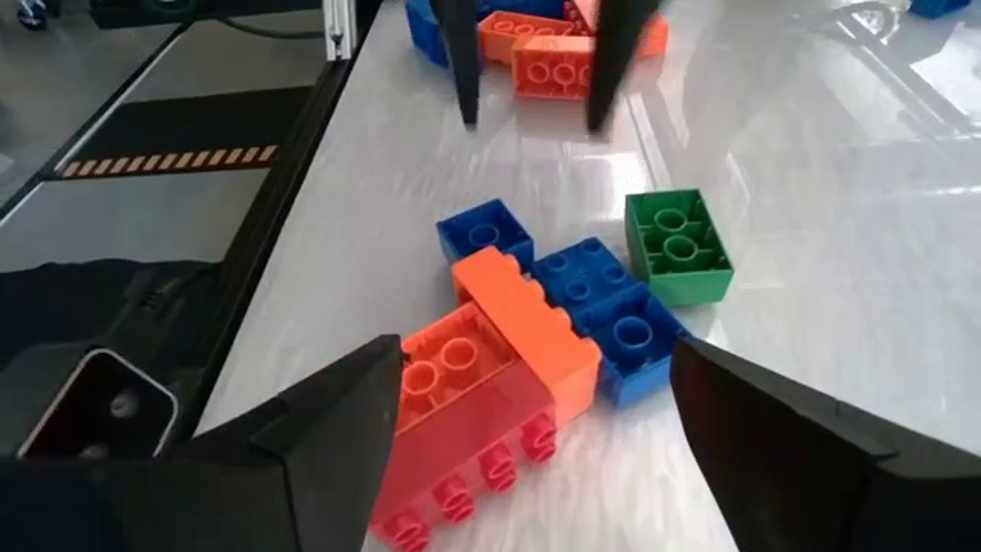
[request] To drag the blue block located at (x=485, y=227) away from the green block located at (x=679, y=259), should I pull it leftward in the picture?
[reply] yes
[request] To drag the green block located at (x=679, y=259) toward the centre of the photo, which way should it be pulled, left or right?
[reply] left
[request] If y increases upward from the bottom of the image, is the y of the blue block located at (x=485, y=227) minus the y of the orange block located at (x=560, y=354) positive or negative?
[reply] positive
